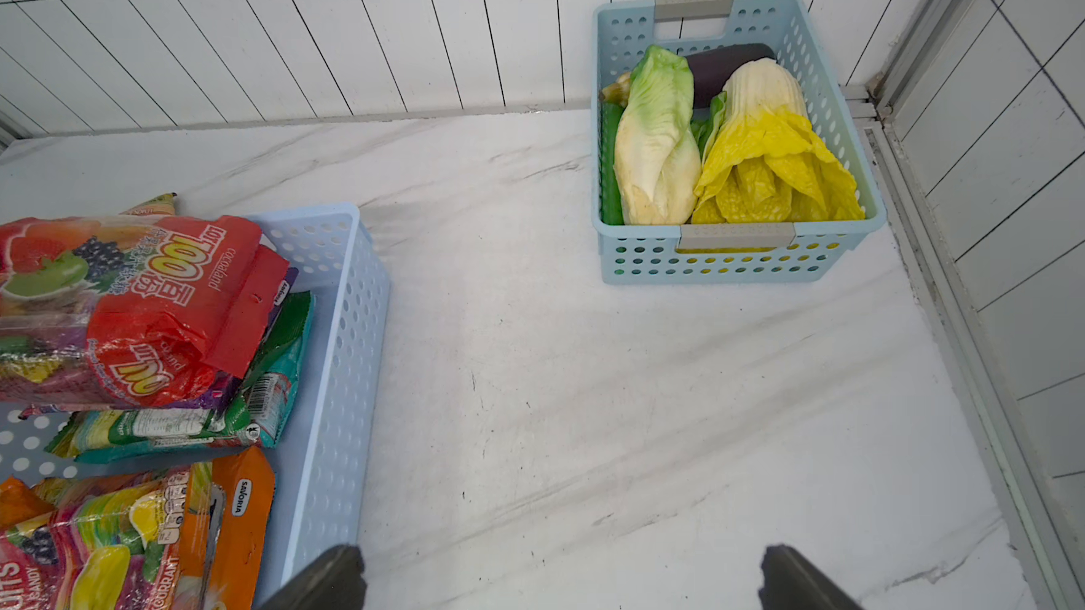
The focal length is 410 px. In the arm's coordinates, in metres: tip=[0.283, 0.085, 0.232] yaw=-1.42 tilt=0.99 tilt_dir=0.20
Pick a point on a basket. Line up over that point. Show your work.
Basket: pixel (648, 254)
Going straight down, the gripper lands at: (585, 584)
Error right in the picture ≈ 0.058 m
Error up in the picture ≈ 0.215 m
Picture right, in the arm's axes = (cos(yaw), sin(yaw)) = (cos(-1.42), sin(-1.42)) = (0.150, -0.989)
Picture up, in the arm's axes = (-sin(yaw), cos(yaw)) = (0.989, 0.150)
Move = error right × picture right + error up × picture up = 0.058 × (0.150, -0.989) + 0.215 × (0.989, 0.150) = (0.221, -0.025) m
Target = tip + move = (0.283, 0.085) + (0.221, -0.025) = (0.504, 0.060) m
Length of the move = √(0.221² + (-0.025)²) = 0.222 m
Lined up to begin with (within 0.02 m)? 0.222 ≥ 0.02, so no
